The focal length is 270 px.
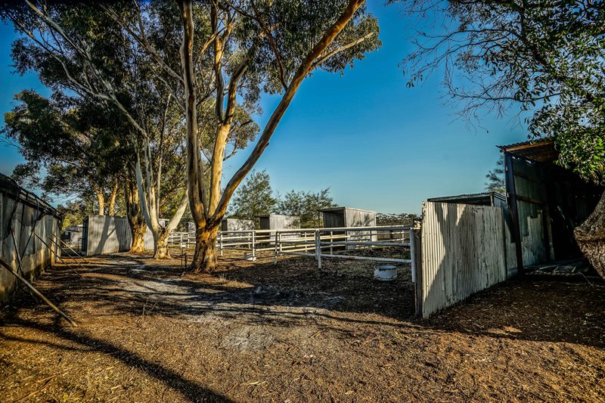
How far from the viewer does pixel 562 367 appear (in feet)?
9.00

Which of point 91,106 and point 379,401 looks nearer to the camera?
point 379,401

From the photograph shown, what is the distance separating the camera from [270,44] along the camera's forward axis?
8.45 m

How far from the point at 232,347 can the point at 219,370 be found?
0.55 meters

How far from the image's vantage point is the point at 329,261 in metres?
10.1

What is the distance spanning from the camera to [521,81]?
531 centimetres

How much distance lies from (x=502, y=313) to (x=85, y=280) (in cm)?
1003

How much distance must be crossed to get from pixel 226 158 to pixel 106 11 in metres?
8.20

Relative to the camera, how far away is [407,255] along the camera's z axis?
1146 cm

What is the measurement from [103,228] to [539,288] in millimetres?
21340

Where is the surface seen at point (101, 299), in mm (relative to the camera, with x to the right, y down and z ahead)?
(-4110, 2012, 5566)

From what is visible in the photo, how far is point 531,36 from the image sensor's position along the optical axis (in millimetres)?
4812

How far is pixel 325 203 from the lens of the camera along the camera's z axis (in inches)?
1342

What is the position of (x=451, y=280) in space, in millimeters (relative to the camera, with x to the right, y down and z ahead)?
(2564, 1363, 4668)

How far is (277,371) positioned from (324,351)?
0.65 meters

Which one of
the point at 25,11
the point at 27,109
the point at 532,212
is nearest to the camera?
the point at 532,212

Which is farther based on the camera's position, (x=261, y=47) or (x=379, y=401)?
(x=261, y=47)

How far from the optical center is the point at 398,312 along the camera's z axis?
14.4ft

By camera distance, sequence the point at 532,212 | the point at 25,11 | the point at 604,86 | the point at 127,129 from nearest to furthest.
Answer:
1. the point at 604,86
2. the point at 532,212
3. the point at 25,11
4. the point at 127,129

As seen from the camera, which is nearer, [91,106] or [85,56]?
[85,56]

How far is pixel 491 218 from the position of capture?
6.32 metres

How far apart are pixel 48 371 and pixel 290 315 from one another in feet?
9.68

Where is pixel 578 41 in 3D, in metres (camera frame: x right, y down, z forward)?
(4.49, -2.60, 4.43)
